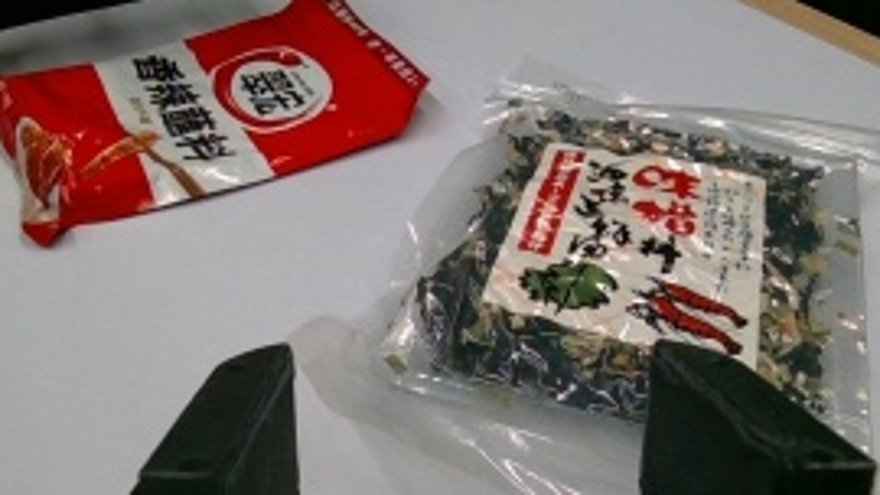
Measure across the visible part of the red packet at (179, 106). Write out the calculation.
True size ≈ 21.0 cm
Edges: (12, 156), (390, 43)
Size in pixels = √((390 - 12)² + (156 - 43)²) = 395 px
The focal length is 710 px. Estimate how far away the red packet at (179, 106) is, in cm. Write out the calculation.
Distance = focal length × true size / size in pixels = 710 × 21.0 / 395 = 37.7 cm
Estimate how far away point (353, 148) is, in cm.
36.0
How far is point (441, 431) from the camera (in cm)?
24.7
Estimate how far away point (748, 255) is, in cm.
28.1
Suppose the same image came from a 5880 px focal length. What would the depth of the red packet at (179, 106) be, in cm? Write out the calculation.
Distance = focal length × true size / size in pixels = 5880 × 21.0 / 395 = 312.6 cm
